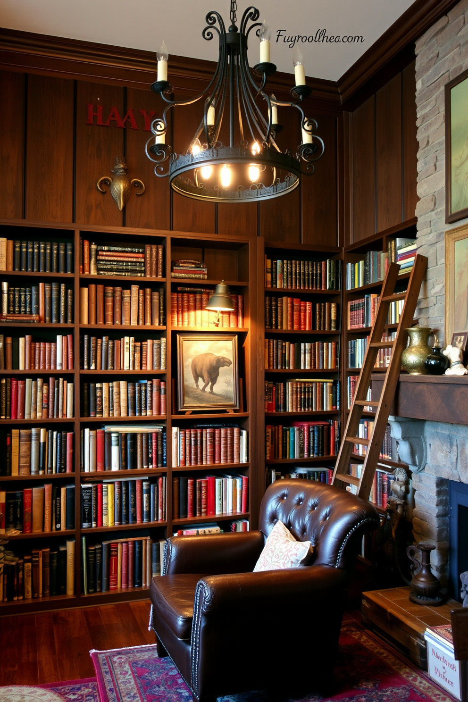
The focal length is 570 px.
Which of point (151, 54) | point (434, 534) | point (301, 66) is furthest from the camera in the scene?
point (151, 54)

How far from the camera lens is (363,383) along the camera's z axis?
12.1 feet

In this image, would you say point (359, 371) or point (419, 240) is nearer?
point (419, 240)

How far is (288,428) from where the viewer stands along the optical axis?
4219 mm

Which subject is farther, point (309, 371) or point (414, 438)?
point (309, 371)

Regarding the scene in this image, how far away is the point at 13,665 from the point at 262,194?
2574 mm

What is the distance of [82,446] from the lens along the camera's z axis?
371 cm

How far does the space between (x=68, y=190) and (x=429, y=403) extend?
2654 millimetres

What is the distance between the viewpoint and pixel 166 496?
384 centimetres

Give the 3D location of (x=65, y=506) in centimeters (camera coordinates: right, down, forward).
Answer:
(-108, 99, 365)

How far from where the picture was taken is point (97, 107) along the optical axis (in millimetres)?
3893

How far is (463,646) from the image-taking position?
5.53 feet

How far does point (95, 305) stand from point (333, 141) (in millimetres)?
2259

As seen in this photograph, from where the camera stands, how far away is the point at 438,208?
324 centimetres

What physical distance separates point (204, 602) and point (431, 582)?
143 centimetres

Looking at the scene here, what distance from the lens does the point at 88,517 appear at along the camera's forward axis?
368 cm

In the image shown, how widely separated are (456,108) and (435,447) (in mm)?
1861

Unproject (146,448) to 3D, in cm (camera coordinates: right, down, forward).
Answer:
(-58, 65, 383)

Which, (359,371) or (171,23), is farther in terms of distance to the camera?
(359,371)

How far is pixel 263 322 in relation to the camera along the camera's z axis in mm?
4051

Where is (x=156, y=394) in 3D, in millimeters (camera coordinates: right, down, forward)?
(-521, 292, 3865)

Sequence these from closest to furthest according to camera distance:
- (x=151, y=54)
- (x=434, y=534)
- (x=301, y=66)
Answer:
(x=301, y=66) → (x=434, y=534) → (x=151, y=54)

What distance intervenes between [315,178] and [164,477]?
2.52 meters
